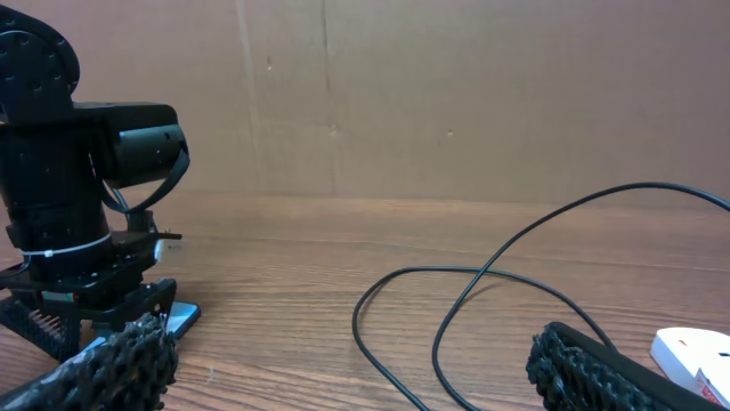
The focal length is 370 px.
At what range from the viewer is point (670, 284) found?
0.389m

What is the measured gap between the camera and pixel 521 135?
0.560 metres

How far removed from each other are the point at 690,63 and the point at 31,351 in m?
0.828

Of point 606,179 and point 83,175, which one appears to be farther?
point 606,179

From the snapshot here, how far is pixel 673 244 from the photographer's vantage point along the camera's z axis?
456mm

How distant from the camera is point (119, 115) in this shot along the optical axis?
0.933 feet

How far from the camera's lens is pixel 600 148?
543 mm

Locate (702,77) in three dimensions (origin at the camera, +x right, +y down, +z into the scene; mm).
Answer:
(450, -167, 485)

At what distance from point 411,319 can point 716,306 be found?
0.296 m

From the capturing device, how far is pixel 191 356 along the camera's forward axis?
337 millimetres

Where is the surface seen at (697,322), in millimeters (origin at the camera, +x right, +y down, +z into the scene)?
(311, 110, 340)

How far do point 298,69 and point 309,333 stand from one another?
419 millimetres

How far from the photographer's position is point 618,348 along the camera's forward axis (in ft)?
1.039

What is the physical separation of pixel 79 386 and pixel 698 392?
14.25 inches

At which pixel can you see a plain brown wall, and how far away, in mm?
(457, 93), 556 mm

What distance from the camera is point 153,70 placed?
645 mm

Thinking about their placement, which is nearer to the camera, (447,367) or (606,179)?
(447,367)
